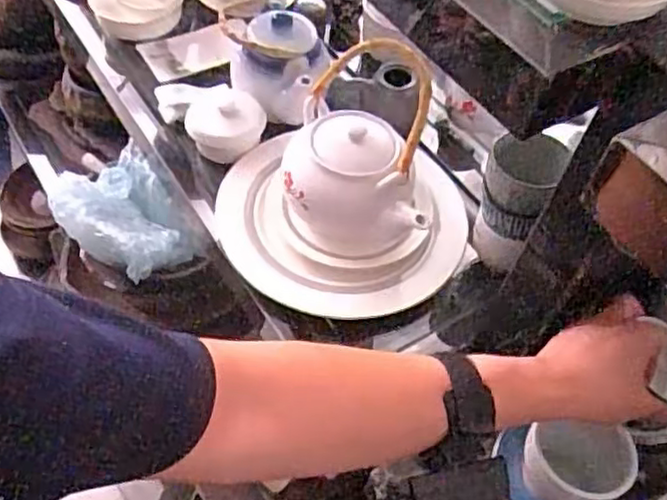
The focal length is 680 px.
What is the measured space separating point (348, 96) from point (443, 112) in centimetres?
11.5

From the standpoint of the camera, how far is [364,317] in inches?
25.78

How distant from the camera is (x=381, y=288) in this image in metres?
0.668

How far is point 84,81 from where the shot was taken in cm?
112.7

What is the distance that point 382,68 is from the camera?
2.579ft

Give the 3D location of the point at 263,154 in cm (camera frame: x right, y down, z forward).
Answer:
(-7.9, -10.8, 77.5)

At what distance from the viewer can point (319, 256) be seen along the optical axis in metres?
0.688

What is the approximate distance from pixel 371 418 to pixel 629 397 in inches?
8.17

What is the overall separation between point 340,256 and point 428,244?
0.292ft

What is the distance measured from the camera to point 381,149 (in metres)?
0.655

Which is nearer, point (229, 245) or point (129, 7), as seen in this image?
point (229, 245)

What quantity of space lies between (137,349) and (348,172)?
353mm

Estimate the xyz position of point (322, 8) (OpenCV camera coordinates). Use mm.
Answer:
(-15, -328, 930)

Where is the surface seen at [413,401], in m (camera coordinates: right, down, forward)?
(0.051, 0.097, 0.441)

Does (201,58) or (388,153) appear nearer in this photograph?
(388,153)

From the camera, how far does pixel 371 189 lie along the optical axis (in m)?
0.643

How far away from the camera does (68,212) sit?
0.811 meters

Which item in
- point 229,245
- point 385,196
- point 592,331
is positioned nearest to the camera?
point 592,331

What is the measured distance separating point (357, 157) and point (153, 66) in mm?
398

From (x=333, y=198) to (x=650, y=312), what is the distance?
299mm

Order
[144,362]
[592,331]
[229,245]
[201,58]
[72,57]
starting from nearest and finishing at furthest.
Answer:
[144,362]
[592,331]
[229,245]
[201,58]
[72,57]

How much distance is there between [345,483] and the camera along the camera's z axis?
2.690ft

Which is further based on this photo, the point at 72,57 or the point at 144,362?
the point at 72,57
